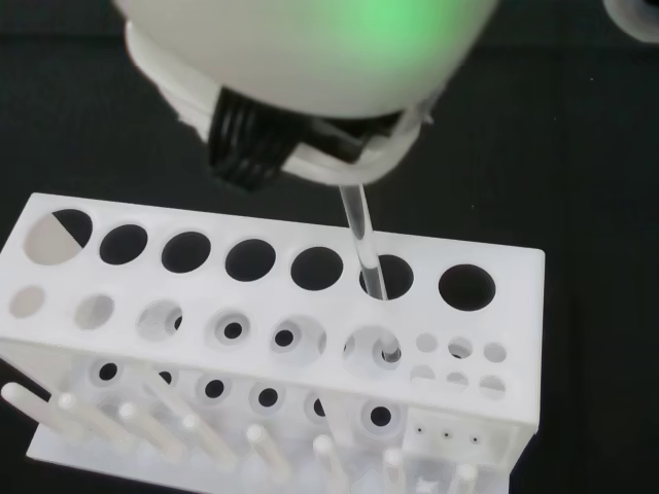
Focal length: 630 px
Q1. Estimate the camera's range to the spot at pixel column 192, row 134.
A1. 42 cm

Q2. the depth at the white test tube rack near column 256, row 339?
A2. 24 cm

